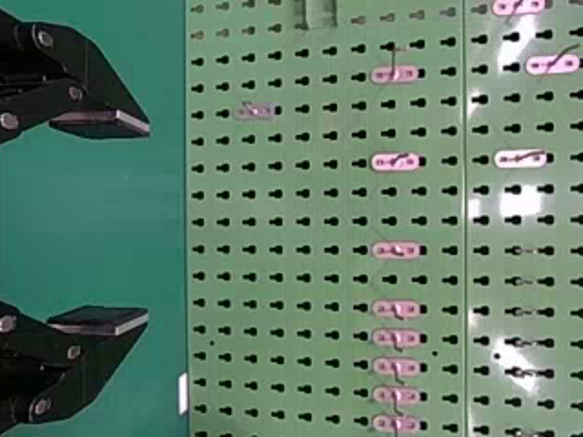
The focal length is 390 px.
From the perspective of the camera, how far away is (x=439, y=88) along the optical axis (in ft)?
1.93

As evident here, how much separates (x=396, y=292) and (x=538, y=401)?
26.3 cm

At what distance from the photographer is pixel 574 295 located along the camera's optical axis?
54.4 centimetres

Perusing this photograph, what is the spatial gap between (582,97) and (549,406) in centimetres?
46.2

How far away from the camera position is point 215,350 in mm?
671

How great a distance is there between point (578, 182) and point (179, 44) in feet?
2.22

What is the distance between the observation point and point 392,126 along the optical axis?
604 mm

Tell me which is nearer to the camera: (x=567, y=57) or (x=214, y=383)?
(x=567, y=57)

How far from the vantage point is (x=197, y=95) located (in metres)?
0.69

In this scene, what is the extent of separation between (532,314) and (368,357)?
0.25 meters

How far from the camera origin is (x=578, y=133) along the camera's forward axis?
0.54 meters

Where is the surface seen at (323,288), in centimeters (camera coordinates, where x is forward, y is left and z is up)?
(62.7, -5.2, -11.2)

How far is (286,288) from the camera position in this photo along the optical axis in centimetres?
64.0

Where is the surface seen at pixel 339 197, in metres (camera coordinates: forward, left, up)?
(0.623, -0.078, 0.033)

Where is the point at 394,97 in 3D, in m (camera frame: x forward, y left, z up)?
(0.604, -0.161, 0.189)

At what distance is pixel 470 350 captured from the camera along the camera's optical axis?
57.9 centimetres

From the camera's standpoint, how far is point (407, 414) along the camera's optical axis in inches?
23.74

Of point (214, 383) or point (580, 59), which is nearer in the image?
point (580, 59)

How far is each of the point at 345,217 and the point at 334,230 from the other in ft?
0.09

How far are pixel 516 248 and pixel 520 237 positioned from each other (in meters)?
0.02
